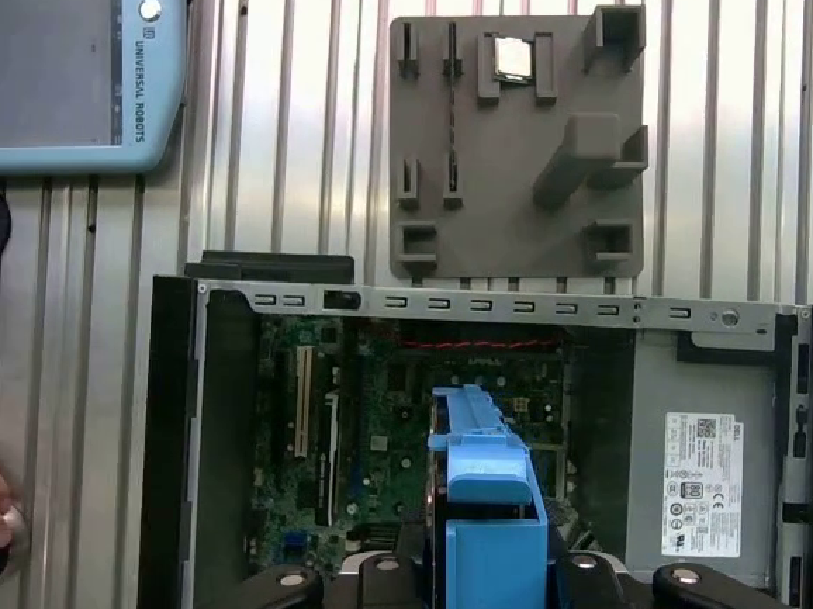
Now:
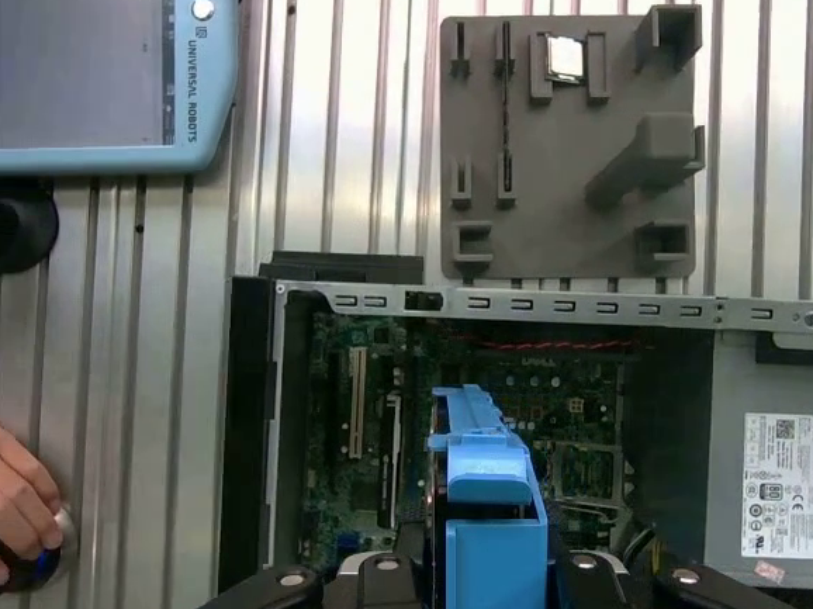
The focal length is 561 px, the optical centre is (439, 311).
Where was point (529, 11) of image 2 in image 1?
[479, 11]
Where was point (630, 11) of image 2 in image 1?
[580, 12]
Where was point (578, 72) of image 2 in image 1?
[526, 72]
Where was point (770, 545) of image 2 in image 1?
[690, 543]
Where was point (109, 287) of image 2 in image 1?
[61, 286]
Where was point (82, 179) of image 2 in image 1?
[34, 179]
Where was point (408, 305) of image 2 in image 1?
[326, 304]
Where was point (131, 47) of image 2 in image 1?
[80, 47]
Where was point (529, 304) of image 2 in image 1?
[446, 303]
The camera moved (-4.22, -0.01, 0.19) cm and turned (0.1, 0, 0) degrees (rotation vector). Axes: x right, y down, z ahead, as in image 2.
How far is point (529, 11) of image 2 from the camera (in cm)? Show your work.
Same point in image 1: (479, 11)
Lens distortion: small
Corrected for the turn = (479, 11) rotated by (-0.1, 0, 0) degrees = (479, 12)
Shift in x = 479 - 529 = -50 px
Pixels from centre = 479 - 439 = 40 px
Depth = (focal length × move right - pixels from centre × move ahead) / shift = (561 × (-4.22) - 40 × 0.19) / (-50) = (-2367.42 - 7.6) / (-50) = -2375.02 / (-50) = 47.5 cm
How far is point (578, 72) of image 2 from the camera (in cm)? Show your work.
Same point in image 1: (526, 72)
Lens distortion: small
Corrected for the turn = (526, 72) rotated by (-0.1, 0, 0) degrees = (526, 73)
Shift in x = 526 - 578 = -52 px
Pixels from centre = 526 - 439 = 87 px
Depth = (focal length × move right - pixels from centre × move ahead) / shift = (561 × (-4.22) - 87 × 0.19) / (-52) = (-2367.42 - 16.53) / (-52) = -2383.95 / (-52) = 45.8 cm
